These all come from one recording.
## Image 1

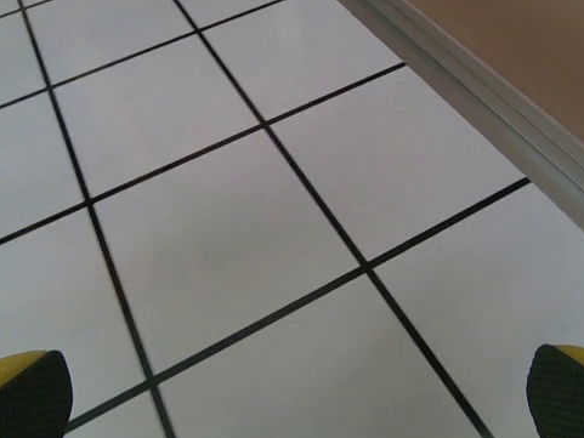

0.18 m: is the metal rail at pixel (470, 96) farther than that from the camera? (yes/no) yes
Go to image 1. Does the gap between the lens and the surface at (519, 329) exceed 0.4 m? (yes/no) no
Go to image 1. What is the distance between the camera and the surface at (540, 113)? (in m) 0.255 m
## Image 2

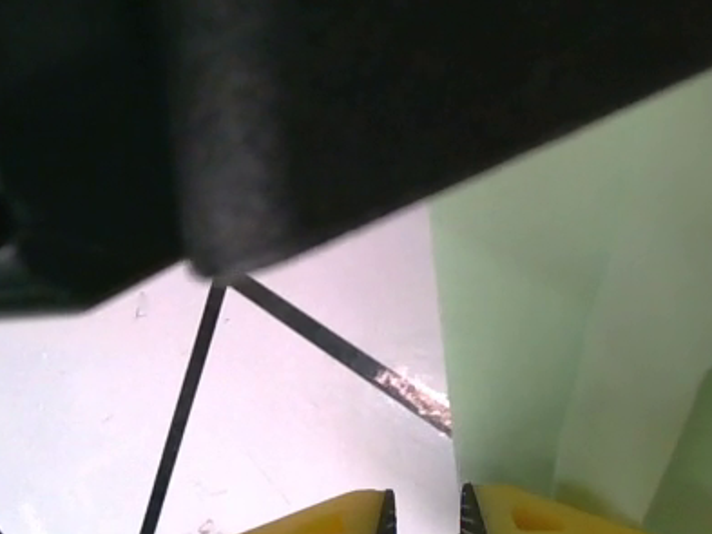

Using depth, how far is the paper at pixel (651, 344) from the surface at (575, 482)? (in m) 0.022 m
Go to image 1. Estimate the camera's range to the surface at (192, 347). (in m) 0.197 m
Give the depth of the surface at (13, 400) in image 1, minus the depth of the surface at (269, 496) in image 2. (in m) -0.052 m
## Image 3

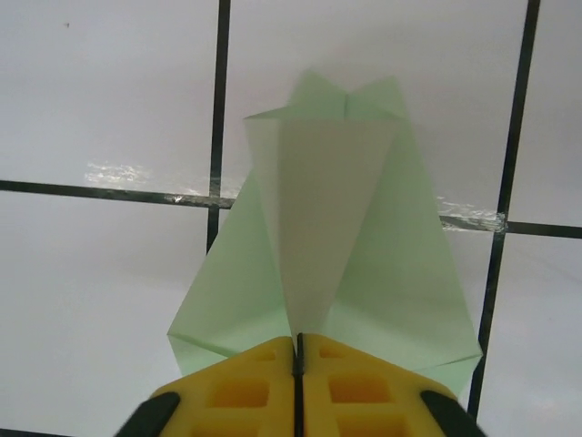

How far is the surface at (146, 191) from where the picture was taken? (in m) 0.129 m
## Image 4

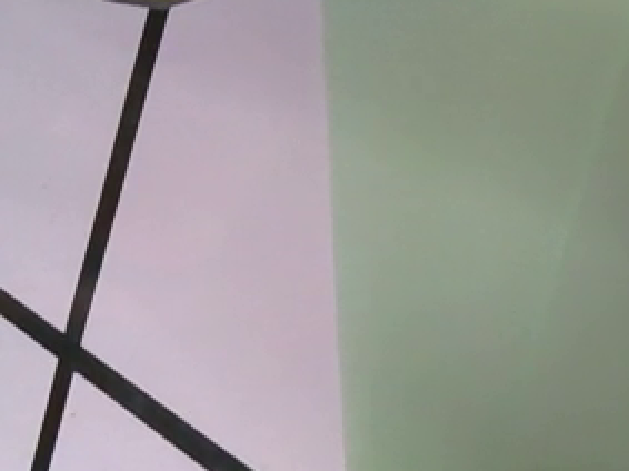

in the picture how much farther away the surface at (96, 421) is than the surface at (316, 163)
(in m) 0.023 m
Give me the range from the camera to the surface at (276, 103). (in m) 0.108 m
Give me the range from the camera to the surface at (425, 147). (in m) 0.093 m
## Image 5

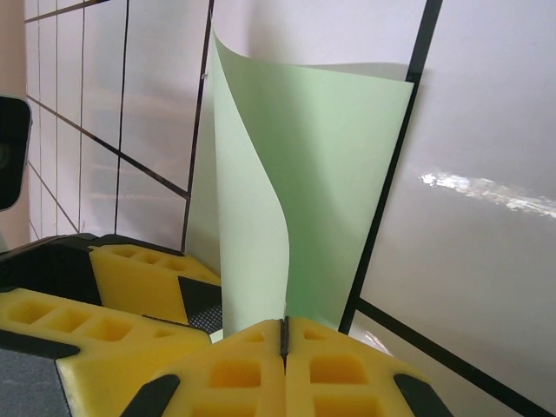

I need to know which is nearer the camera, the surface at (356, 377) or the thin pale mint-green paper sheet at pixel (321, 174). the surface at (356, 377)
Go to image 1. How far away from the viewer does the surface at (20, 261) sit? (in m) 0.225 m
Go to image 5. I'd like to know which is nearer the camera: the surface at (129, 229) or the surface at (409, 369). the surface at (409, 369)
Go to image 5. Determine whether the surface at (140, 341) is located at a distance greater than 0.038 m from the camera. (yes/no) yes
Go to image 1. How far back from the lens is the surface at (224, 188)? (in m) 0.240 m
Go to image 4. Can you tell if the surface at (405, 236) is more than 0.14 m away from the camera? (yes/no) no
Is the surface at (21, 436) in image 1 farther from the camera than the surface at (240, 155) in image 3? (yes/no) no
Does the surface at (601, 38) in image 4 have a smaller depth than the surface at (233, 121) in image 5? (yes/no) yes
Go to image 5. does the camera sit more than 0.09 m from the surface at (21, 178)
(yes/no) yes
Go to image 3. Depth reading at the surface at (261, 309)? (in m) 0.113 m
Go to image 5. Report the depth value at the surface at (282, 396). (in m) 0.056 m
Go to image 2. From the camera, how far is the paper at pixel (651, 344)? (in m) 0.087 m
